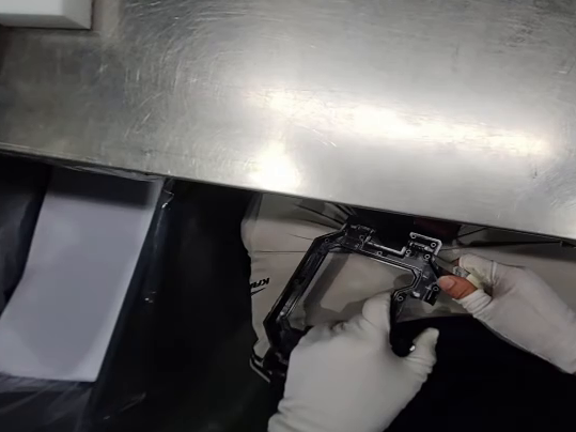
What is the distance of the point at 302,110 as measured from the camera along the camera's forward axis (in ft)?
0.78

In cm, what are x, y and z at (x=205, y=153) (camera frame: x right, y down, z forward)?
(-5.2, -5.6, 26.1)

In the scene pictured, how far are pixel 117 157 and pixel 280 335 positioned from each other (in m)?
0.24

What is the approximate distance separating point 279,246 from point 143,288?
0.446ft

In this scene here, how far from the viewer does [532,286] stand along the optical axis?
0.25 metres

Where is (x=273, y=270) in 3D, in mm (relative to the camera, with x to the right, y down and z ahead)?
(-12, 84, 464)

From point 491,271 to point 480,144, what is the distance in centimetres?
15.3

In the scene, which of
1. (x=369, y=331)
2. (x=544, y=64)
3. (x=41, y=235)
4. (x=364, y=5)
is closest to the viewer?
(x=544, y=64)

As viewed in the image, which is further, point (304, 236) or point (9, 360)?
point (9, 360)

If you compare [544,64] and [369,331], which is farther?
[369,331]

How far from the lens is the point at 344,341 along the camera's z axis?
291 mm

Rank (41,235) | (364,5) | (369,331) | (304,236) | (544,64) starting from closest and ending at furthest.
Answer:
1. (544,64)
2. (364,5)
3. (369,331)
4. (304,236)
5. (41,235)

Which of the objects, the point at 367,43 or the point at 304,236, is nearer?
the point at 367,43

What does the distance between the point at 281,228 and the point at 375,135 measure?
0.27m

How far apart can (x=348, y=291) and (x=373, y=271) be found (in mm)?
40

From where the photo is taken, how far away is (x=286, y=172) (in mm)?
247

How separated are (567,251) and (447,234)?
15.7 centimetres

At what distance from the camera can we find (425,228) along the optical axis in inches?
16.73

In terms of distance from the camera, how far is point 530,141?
0.642ft

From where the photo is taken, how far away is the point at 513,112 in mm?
197

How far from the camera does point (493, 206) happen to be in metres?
0.21

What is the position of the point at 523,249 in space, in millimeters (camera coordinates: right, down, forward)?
(271, 59, 361)

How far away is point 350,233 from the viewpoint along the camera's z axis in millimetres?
359
